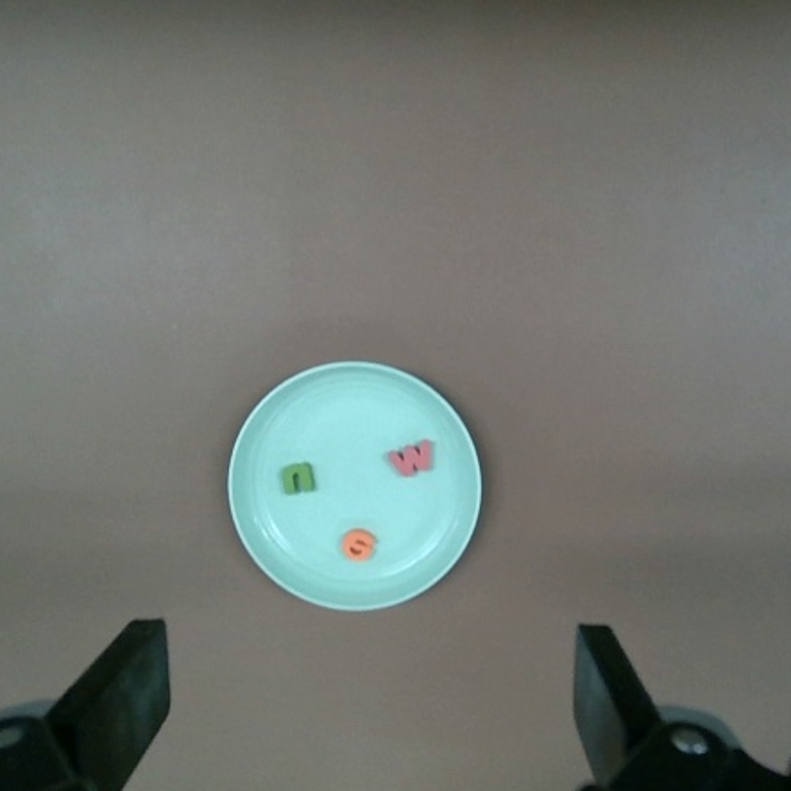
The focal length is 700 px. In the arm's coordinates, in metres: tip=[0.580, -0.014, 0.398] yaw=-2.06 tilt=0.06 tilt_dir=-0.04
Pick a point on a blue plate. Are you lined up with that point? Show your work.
Blue plate: at (330, 464)
Going straight down, the gripper lands at: (418, 431)
Offset right in the image ≈ -0.071 m
Offset up in the image ≈ -0.026 m
Image right, in the arm's axes = (cos(yaw), sin(yaw)) = (cos(-2.06), sin(-2.06)) = (-0.470, -0.883)
Image up, in the arm's axes = (-sin(yaw), cos(yaw)) = (0.883, -0.470)
Move = offset right * image right + offset up * image up = -0.071 * (-0.470, -0.883) + (-0.026) * (0.883, -0.470) = (0.010, 0.075) m
New position = tip + move = (0.580, -0.014) + (0.010, 0.075) = (0.590, 0.061) m
Distance to move = sqrt(0.010^2 + 0.075^2) = 0.076 m
Lined up (within 0.02 m)? 0.076 >= 0.02, so no
